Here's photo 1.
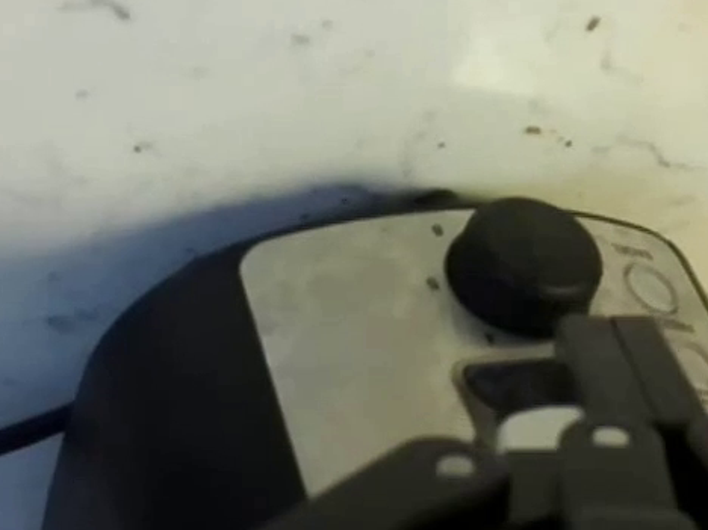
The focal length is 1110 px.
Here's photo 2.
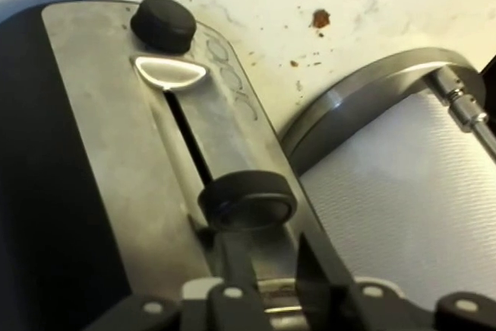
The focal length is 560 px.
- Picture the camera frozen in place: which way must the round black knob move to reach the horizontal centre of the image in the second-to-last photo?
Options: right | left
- left
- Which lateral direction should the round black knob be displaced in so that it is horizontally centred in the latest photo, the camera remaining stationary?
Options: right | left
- right
